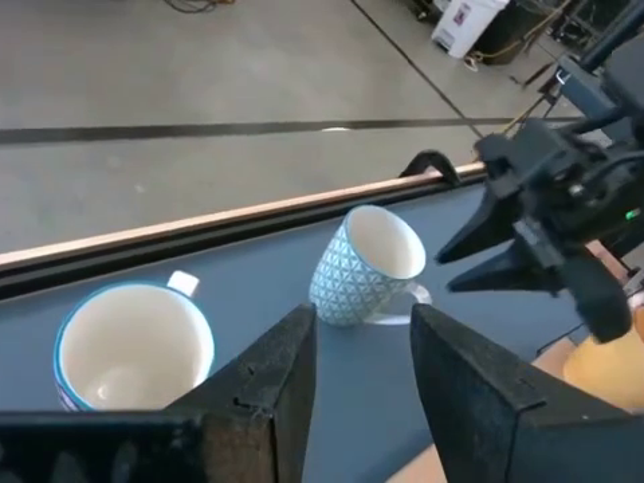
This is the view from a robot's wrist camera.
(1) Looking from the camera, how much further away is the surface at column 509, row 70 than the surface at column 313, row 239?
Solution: Around 3.19 m.
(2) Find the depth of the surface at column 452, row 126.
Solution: Around 2.62 m.
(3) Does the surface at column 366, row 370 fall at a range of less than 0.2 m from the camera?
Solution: No.
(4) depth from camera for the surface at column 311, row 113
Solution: Around 2.11 m.
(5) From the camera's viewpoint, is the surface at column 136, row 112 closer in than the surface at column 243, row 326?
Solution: No.
